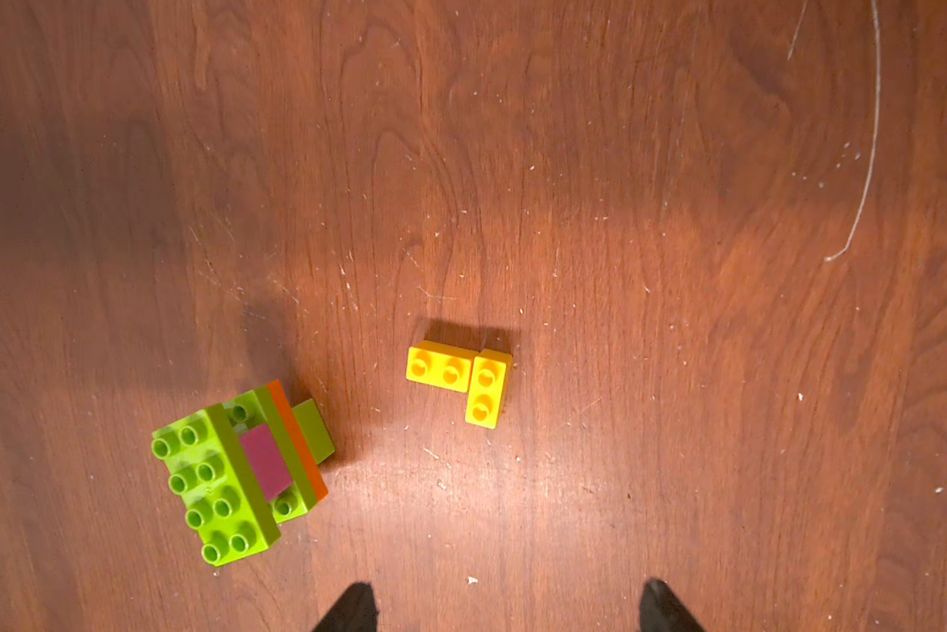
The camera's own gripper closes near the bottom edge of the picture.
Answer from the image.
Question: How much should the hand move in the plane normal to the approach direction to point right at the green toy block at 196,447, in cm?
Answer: To center the green toy block at 196,447 on the tool axis, the gripper moves 13.8 cm left and 3.3 cm down.

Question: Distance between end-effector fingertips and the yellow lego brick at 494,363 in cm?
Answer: From the fingertips, the distance to the yellow lego brick at 494,363 comes to 12.5 cm.

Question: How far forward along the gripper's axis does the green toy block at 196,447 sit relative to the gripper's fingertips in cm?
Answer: Only counting the approach direction, the green toy block at 196,447 is forward of the fingertip plane by 9.3 cm.

